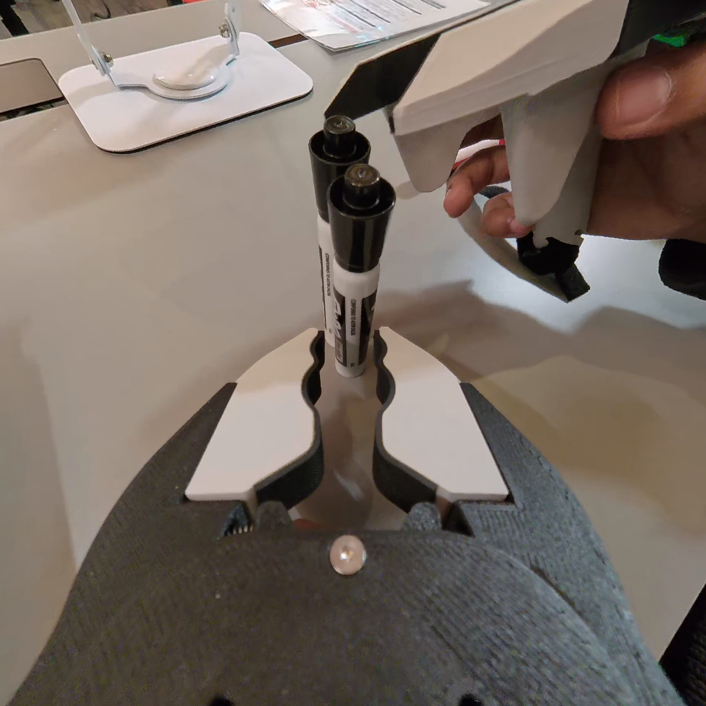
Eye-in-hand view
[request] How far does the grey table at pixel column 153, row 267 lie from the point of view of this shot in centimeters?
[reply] around 21.0 centimeters
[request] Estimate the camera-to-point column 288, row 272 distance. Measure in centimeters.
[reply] around 21.3 centimeters
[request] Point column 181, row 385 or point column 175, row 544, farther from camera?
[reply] point column 181, row 385
